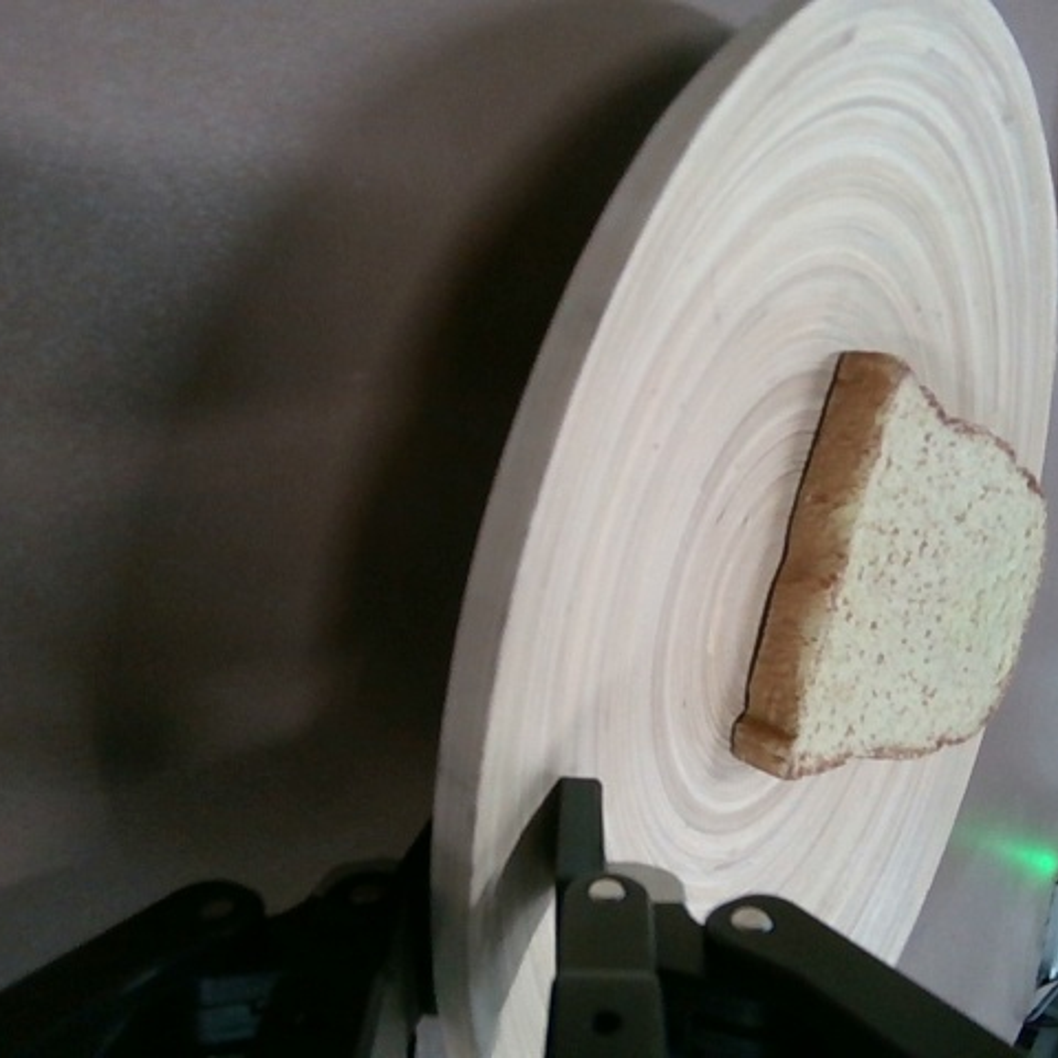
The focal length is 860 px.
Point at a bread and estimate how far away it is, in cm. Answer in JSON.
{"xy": [913, 549], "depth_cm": 25.6}
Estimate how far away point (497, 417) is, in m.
0.168
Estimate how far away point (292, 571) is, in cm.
14.0
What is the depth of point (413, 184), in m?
0.143
